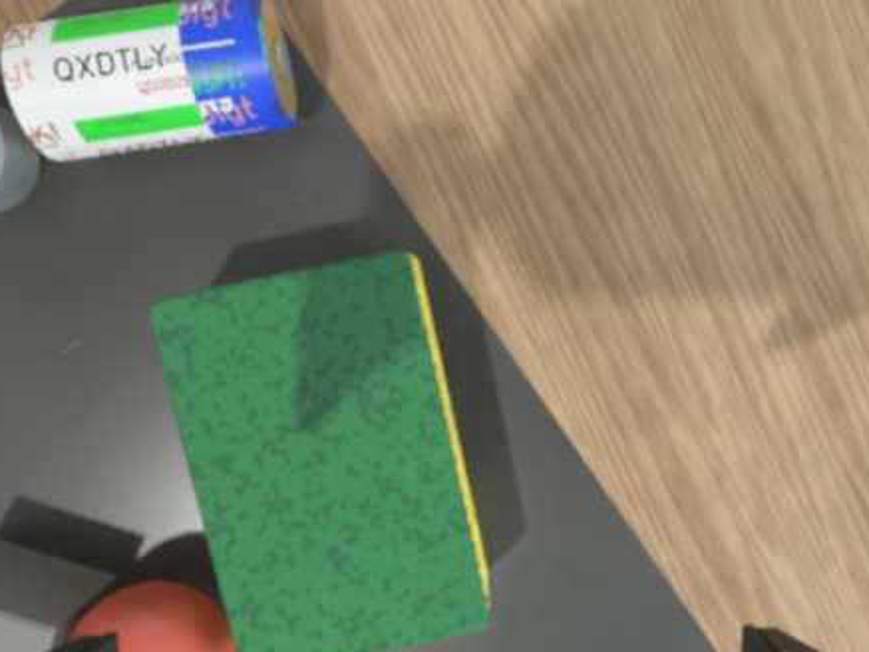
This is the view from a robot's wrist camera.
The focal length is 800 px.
Is the separation between the sponge seen at (325, 462) and the tool tip below 5 cm? Write 1 for yes and 0 for no.
Answer: 0
The gripper must shift which way to line up with the battery, left or right?
Answer: Left.
Does the spot at pixel (726, 364) appear on the left or right relative to the tool tip?
Answer: Right.
quick check: the spot at pixel (748, 549) left or right of the tool tip
Answer: Right.
What's the approach-axis offset to the battery from the fingertips? Round it.
Answer: About 7 cm.
How far forward is the spot at pixel (748, 549), measured from the fingertips along where the gripper points? Round it.
Answer: About 11 cm.
What is the depth gap between the gripper fingertips and the spot at pixel (726, 364), along the approach direction only? Round it.
Answer: About 11 cm.
Quick one: in the hand's frame, is the battery up or down from the tool line, and how far? Round it.
Answer: Up: 11 cm.
